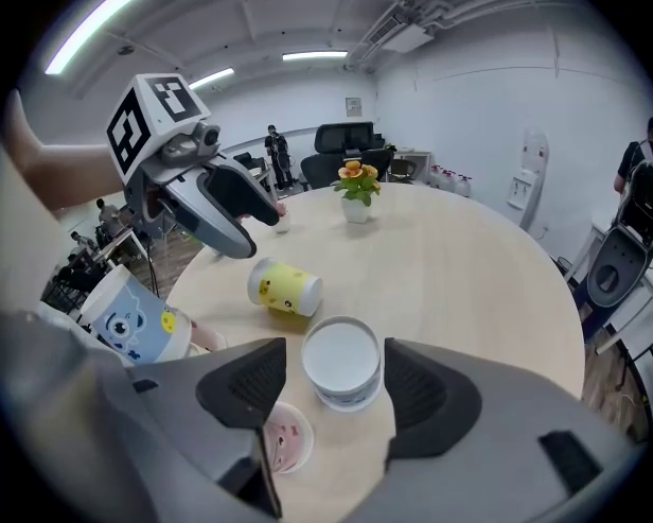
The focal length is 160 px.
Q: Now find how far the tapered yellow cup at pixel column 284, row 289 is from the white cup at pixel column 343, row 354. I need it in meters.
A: 0.115
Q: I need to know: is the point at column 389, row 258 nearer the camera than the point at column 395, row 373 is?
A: No.
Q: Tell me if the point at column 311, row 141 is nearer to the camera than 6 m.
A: Yes.
